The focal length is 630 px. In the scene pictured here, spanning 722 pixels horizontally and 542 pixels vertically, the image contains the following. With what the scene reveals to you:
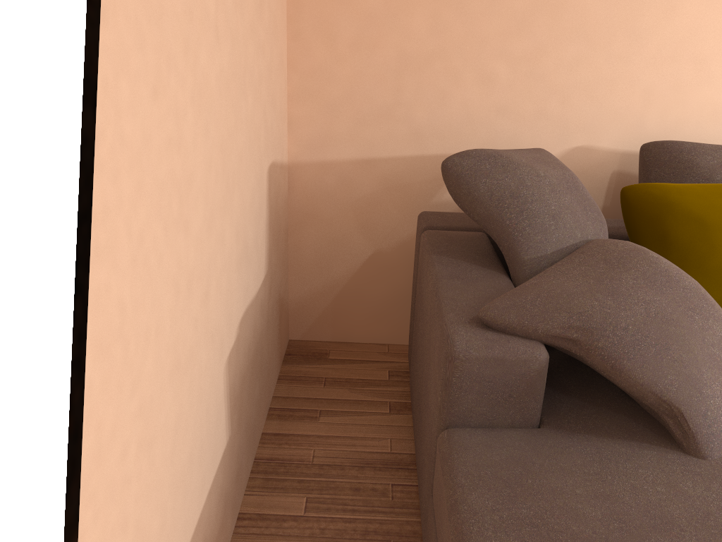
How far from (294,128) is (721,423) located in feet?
6.54

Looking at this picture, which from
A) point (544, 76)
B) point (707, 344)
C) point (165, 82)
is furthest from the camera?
point (544, 76)

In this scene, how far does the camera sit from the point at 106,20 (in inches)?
34.9

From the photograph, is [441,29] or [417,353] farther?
[441,29]

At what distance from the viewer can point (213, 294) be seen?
5.13ft

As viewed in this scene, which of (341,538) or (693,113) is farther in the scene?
(693,113)

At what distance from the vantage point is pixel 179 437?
1328mm

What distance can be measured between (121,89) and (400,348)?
2.31 meters

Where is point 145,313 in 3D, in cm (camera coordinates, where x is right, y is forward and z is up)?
(-38, 109, -7)

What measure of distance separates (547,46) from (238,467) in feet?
6.72

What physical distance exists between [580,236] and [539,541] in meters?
1.10

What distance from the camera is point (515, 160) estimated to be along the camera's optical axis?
2043 millimetres

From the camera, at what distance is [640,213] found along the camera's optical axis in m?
2.24

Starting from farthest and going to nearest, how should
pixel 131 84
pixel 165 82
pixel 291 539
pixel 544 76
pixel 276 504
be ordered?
pixel 544 76 > pixel 276 504 > pixel 291 539 > pixel 165 82 > pixel 131 84

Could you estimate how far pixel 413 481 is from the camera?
219 centimetres

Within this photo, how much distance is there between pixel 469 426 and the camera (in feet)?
5.21

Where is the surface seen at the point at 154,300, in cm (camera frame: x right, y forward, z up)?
(-38, 113, -5)

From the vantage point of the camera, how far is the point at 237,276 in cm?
185

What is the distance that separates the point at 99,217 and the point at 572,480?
109 cm

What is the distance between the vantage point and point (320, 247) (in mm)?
2961

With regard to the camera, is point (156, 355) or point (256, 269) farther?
point (256, 269)

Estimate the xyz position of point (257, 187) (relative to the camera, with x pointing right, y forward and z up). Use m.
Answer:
(-0.35, 2.11, 0.28)

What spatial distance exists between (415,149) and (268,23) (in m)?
0.88
